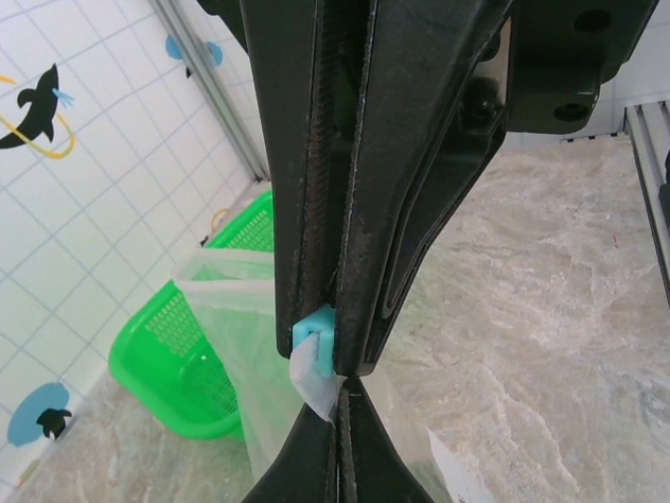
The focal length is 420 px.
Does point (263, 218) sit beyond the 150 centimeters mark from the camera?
No
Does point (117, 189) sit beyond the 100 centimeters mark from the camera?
No
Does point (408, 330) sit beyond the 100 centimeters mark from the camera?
No
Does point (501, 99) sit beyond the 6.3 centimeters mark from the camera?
Yes
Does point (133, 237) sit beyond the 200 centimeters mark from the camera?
No
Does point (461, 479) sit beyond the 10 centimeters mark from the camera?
Yes
